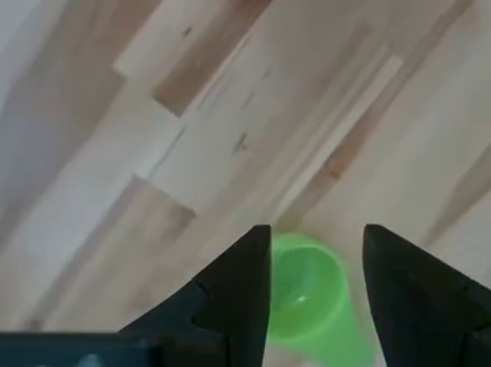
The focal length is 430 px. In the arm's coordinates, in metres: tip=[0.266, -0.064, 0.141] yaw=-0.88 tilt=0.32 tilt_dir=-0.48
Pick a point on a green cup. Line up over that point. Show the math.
Green cup: at (314, 327)
Going straight down, the gripper lands at: (225, 147)
Error right in the image ≈ 0.047 m
Error up in the image ≈ -0.111 m
Image right, in the arm's axes = (cos(yaw), sin(yaw)) = (cos(-0.88), sin(-0.88)) = (0.637, -0.771)
Image up, in the arm's axes = (-sin(yaw), cos(yaw)) = (0.771, 0.637)
Move = error right × image right + error up × image up = 0.047 × (0.637, -0.771) + (-0.111) × (0.771, 0.637) = (-0.056, -0.107) m
Goal = tip + move = (0.266, -0.064) + (-0.056, -0.107) = (0.210, -0.171) m
Distance to move = √((-0.056)² + (-0.107)²) = 0.121 m
Lined up to begin with (within 0.02 m)? 0.121 ≥ 0.02, so no
